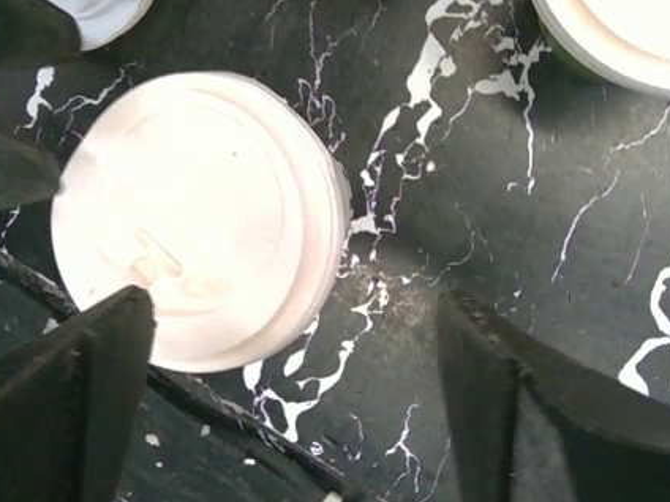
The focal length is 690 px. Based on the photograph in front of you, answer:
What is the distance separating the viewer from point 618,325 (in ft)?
0.967

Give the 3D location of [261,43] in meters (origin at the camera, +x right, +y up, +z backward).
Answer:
(-0.033, 0.094, -0.307)

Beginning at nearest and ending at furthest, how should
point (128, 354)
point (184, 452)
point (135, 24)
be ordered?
point (128, 354) < point (135, 24) < point (184, 452)

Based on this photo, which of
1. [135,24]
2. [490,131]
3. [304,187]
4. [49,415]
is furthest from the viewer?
[135,24]

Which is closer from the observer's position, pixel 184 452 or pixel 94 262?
pixel 94 262

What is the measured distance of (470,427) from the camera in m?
0.116

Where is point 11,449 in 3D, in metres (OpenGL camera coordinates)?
(-0.038, -0.023, -0.081)

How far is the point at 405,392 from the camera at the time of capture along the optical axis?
316mm

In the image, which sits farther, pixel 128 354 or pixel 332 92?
pixel 332 92

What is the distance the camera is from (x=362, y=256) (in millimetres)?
312

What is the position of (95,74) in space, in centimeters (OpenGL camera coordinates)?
(-11.5, 8.5, -32.4)

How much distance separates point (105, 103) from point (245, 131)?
0.165 metres

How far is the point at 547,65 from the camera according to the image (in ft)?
0.935

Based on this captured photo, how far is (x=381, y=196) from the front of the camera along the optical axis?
0.306 meters

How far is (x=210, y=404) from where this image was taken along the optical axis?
1.113 ft

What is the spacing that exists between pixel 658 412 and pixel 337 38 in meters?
0.248

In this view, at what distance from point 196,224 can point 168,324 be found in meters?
0.030

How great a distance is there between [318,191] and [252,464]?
19.6cm

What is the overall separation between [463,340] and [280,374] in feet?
0.718

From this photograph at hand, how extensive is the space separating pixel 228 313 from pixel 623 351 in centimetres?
18.7

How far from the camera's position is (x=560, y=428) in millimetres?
75

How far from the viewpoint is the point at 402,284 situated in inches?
12.21
